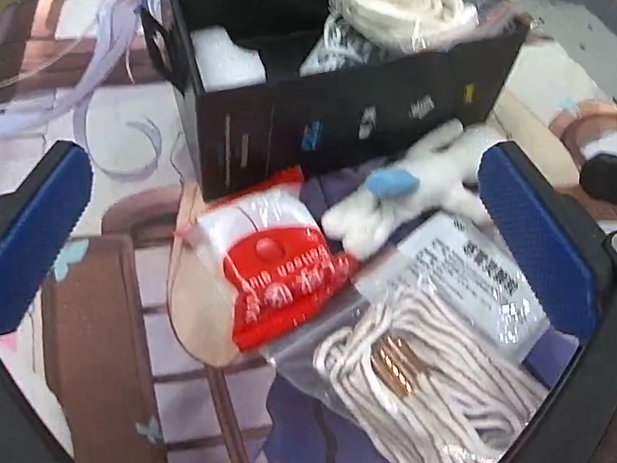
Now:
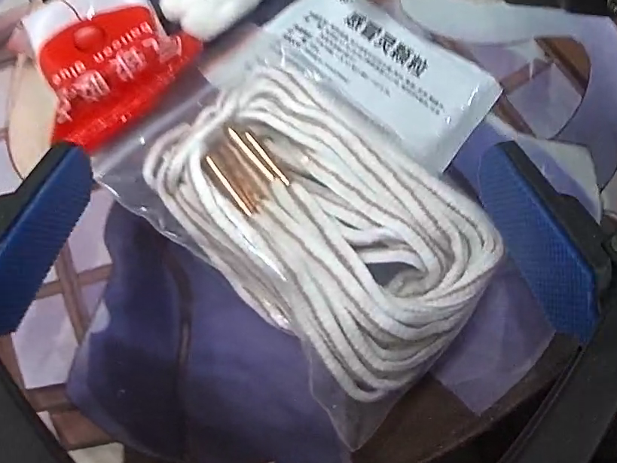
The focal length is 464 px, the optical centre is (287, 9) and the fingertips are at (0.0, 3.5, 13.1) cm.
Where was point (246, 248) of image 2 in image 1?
[399, 420]
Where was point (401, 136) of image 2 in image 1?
[497, 341]
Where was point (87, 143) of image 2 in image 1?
[268, 338]
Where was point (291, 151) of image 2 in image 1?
[428, 352]
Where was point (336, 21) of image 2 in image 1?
[456, 248]
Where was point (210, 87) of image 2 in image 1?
[363, 299]
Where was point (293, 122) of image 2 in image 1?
[431, 332]
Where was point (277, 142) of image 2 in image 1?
[418, 345]
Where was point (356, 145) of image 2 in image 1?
[476, 351]
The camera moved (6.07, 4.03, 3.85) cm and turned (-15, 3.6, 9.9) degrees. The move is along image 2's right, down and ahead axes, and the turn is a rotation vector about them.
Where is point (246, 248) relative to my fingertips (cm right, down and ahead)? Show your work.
Same point in image 1: (399, 420)
Lens distortion: too large to triangulate
Depth ≈ 10.2 cm
Right of the camera ≈ -1.0 cm
Down from the camera ≈ 5.8 cm
Offset = (right, down, depth) - fingertips = (-1.0, 5.8, 10.2) - (0.0, 3.5, 13.1) = (-1.0, 2.3, -2.9) cm
Would the fingertips close on that exact spot? maybe
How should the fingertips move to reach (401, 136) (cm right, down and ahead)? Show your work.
Same point in image 1: (497, 341)
Lens distortion: too large to triangulate
Depth ≈ 13.8 cm
Right of the camera ≈ 3.6 cm
Down from the camera ≈ 4.0 cm
Offset = (right, down, depth) - fingertips = (3.6, 4.0, 13.8) - (0.0, 3.5, 13.1) = (3.6, 0.5, 0.7) cm
Would the fingertips close on that exact spot? maybe
